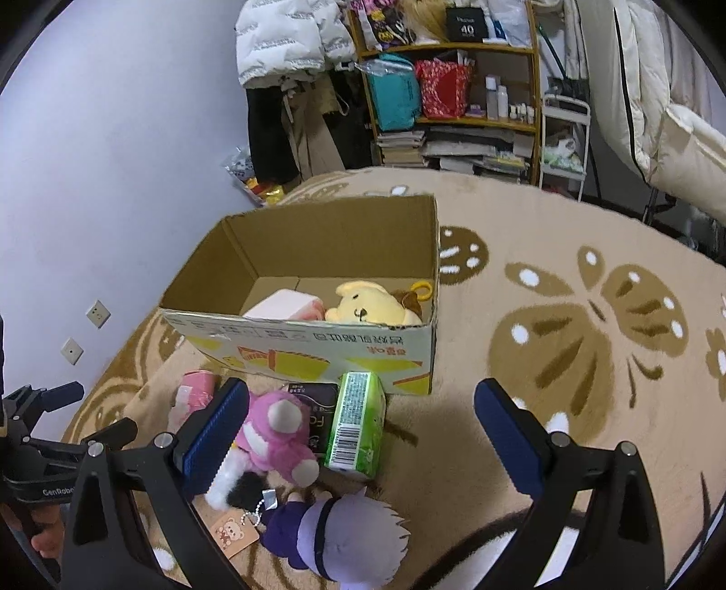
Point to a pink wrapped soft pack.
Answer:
(195, 393)

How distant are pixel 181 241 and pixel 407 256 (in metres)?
1.14

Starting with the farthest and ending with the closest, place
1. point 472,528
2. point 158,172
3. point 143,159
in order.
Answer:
point 158,172 > point 143,159 > point 472,528

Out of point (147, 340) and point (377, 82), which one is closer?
point (147, 340)

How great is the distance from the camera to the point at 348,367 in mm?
208

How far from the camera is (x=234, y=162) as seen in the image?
1043 millimetres

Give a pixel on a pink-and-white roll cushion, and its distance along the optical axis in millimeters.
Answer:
[284, 309], 253 millimeters

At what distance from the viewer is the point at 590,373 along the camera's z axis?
0.653 ft

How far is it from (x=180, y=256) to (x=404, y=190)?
104.8 cm

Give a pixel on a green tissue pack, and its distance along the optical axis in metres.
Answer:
[356,425], 0.176 metres

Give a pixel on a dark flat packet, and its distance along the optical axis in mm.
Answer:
(318, 409), 218 mm

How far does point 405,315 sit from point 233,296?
0.714 ft

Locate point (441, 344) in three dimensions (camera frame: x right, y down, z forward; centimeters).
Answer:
(7.6, 4.2, 26.0)

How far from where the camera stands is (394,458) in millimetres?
199

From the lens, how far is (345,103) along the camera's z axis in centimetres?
102.5

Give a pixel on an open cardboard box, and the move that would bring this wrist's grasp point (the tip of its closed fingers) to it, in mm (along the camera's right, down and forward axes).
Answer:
(318, 350), offset (-32, -2, 63)

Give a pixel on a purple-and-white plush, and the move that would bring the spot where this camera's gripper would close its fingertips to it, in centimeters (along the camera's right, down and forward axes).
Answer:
(336, 536), offset (-1.7, 10.6, -0.4)

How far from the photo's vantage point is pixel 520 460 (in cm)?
6.4

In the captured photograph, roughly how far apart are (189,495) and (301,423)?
10.7 centimetres

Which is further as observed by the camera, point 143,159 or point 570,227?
point 143,159

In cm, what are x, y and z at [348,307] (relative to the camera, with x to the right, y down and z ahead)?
(-1.3, 0.6, 25.5)

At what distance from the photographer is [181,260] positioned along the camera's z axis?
3.464 ft

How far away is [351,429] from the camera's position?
0.571 feet
